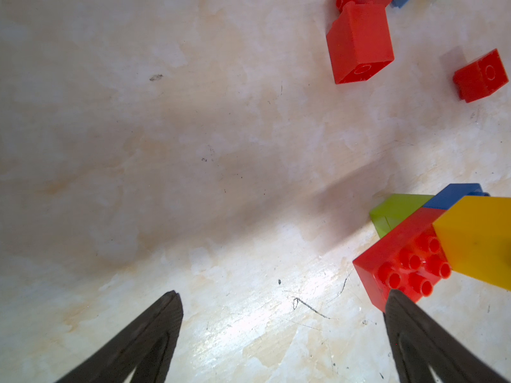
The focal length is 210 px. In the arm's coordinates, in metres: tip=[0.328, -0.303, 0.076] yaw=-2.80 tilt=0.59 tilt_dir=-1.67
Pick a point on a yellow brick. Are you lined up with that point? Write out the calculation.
Yellow brick: pixel (480, 228)
Spot straight below the gripper: (255, 262)
Offset right in the picture: about 0.099 m
Offset up in the picture: about 0.030 m
Picture right, in the arm's axes = (cos(yaw), sin(yaw)) = (cos(-2.80), sin(-2.80)) = (-0.942, -0.335)
Picture up, in the arm's axes = (-sin(yaw), cos(yaw)) = (0.335, -0.942)
Move = offset right * picture right + offset up * picture up = 0.099 * (-0.942, -0.335) + 0.030 * (0.335, -0.942) = (-0.083, -0.061) m
Target = tip + move = (0.328, -0.303) + (-0.083, -0.061) = (0.245, -0.364) m
Length of the move = sqrt((-0.083)^2 + (-0.061)^2) = 0.103 m
Lined up (within 0.02 m)? 0.103 >= 0.02, so no
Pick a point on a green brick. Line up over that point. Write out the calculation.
Green brick: pixel (400, 205)
Spot straight below the gripper: (255, 262)
Offset right in the picture: about 0.112 m
Offset up in the picture: about 0.038 m
Picture right, in the arm's axes = (cos(yaw), sin(yaw)) = (cos(-2.80), sin(-2.80)) = (-0.942, -0.335)
Picture up, in the arm's axes = (-sin(yaw), cos(yaw)) = (0.335, -0.942)
Move = offset right * picture right + offset up * picture up = 0.112 * (-0.942, -0.335) + 0.038 * (0.335, -0.942) = (-0.093, -0.073) m
Target = tip + move = (0.328, -0.303) + (-0.093, -0.073) = (0.235, -0.376) m
Length of the move = sqrt((-0.093)^2 + (-0.073)^2) = 0.118 m
Lined up already (within 0.02 m)? 0.118 >= 0.02, so no
